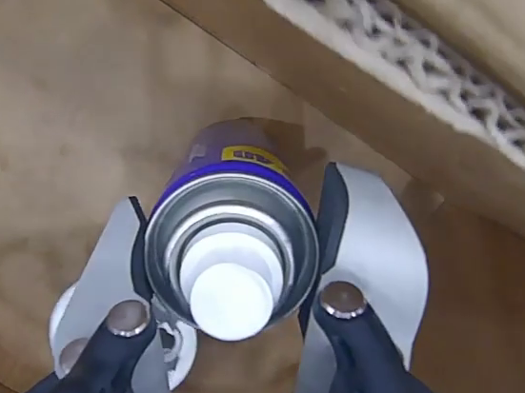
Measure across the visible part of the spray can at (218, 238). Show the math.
Real size ≈ 3.9 cm
Edges: (150, 281), (298, 190)
Apparent size = √((298 − 150)² + (281 − 190)²) = 174 px
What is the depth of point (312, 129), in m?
0.221
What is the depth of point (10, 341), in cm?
24.9
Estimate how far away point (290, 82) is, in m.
0.196
